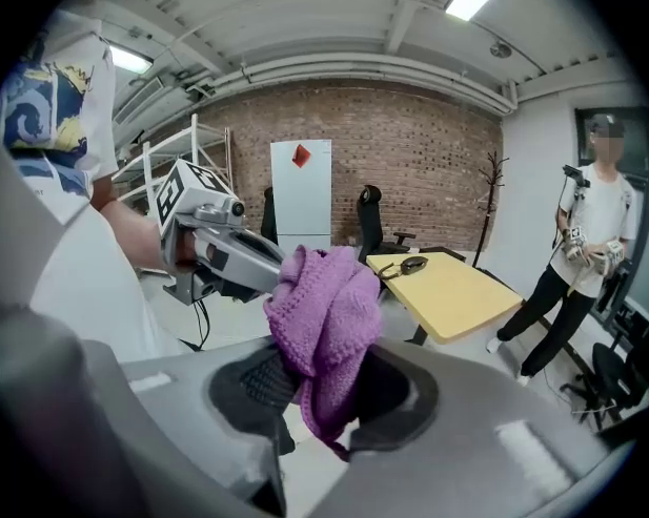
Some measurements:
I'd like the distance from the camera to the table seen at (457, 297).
Depth: 0.50 m.
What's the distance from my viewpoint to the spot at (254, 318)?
Roughly 1.33 m.
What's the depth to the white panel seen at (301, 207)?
It's about 1.32 m away.
